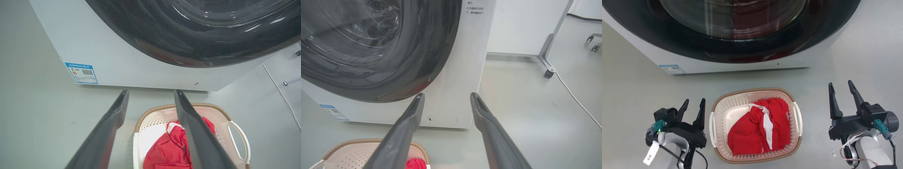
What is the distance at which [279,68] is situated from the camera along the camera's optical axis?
111.1 cm

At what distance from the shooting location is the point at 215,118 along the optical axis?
0.369m

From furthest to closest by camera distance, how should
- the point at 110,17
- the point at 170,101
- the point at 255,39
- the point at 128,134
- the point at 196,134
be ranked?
the point at 170,101, the point at 128,134, the point at 255,39, the point at 110,17, the point at 196,134

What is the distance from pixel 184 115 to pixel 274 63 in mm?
1673

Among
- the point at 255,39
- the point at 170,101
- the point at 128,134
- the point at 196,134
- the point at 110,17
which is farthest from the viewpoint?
the point at 170,101

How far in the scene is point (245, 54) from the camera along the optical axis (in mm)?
274

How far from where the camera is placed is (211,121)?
38.3cm

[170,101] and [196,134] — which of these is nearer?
[196,134]

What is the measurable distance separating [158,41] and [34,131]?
42.8 cm

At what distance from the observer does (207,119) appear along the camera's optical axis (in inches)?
15.20

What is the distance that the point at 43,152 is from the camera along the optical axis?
0.982 feet

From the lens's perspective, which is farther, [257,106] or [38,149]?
[257,106]

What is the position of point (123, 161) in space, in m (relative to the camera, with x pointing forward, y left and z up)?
(0.337, 0.084, -0.212)

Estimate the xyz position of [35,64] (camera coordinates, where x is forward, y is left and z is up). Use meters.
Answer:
(0.400, 0.429, 0.096)

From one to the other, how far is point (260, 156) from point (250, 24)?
25.11 inches

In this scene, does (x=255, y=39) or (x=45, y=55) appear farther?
(x=45, y=55)

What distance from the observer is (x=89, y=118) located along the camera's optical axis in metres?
0.377

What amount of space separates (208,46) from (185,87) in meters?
0.256

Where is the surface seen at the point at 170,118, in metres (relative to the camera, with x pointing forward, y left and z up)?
(0.386, -0.064, -0.096)

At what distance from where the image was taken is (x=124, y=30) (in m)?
0.225

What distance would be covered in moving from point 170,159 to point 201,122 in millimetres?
286

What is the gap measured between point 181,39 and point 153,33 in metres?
0.063

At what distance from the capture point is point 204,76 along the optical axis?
435 millimetres
